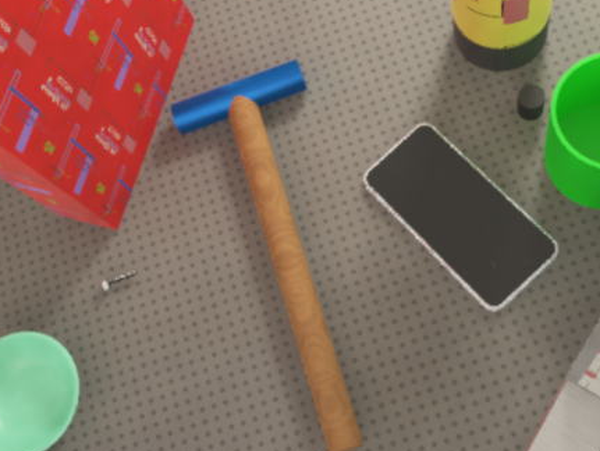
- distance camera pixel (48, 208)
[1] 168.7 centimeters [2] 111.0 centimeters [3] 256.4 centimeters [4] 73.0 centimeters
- 4
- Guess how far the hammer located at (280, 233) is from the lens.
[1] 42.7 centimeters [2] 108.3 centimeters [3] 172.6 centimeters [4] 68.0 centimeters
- 4
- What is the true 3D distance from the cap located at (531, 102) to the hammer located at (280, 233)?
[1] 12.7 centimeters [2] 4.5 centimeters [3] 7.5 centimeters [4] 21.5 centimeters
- 4
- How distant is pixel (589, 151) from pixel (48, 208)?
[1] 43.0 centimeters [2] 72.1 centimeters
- 1
